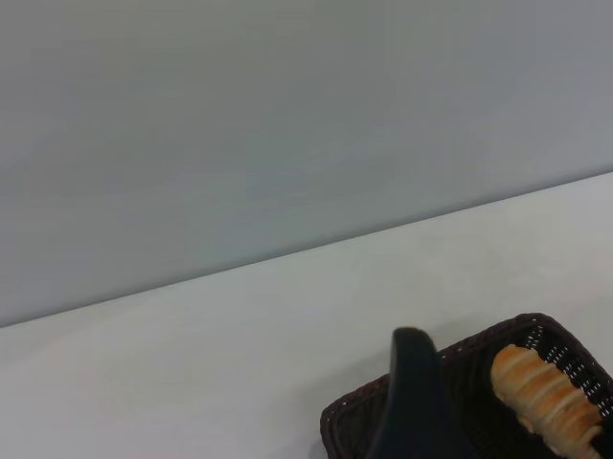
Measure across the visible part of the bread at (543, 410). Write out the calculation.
Real size ≈ 6.6 cm
Edge pixels: (527, 428), (570, 382)
Size in pixels = √((570 − 527)² + (428 − 382)²) = 63 px
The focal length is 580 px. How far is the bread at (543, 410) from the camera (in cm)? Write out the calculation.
Depth = focal length × real size ÷ size in pixels = 580 × 6.6 ÷ 63 = 60.8 cm
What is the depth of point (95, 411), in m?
0.69
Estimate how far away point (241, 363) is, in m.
0.73
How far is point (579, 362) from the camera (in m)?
0.62
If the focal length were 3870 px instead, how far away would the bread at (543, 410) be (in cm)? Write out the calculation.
Depth = focal length × real size ÷ size in pixels = 3870 × 6.6 ÷ 63 = 405.4 cm
